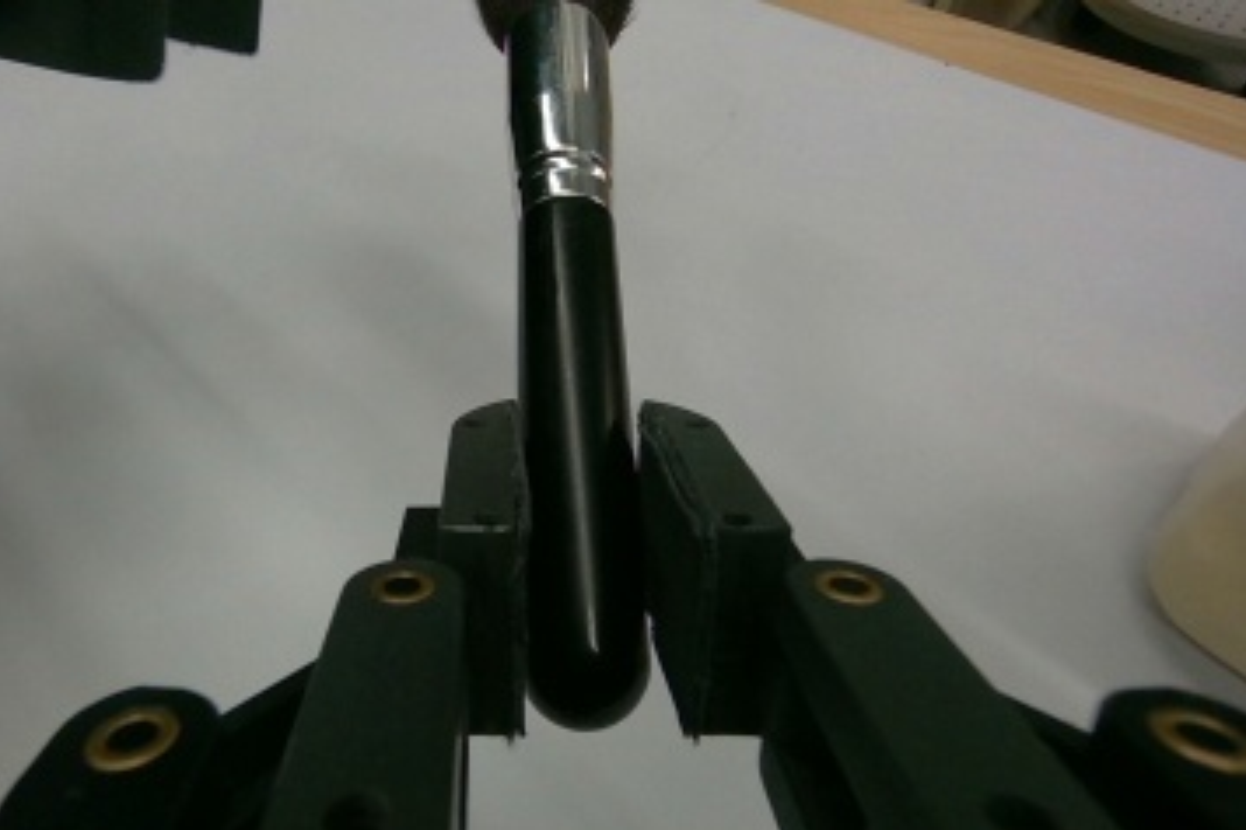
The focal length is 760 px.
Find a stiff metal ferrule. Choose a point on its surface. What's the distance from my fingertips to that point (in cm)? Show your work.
Where the fingertips would meet: at (573, 464), depth ≈ 11.2 cm
Stiff metal ferrule: at (558, 40), depth ≈ 12.7 cm
Ahead = object depth - fingertip depth = 12.7 - 11.2 = 1.5 cm
Right of the fingertips ≈ -0.1 cm
Down from the fingertips ≈ -7.0 cm
Distance = √(ahead² + right² + down²) = √(1.5² + (-0.1)² + (-7.0)²) = 7.2 cm
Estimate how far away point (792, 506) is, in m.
0.204
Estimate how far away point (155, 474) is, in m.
0.220
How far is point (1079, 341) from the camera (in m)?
0.236
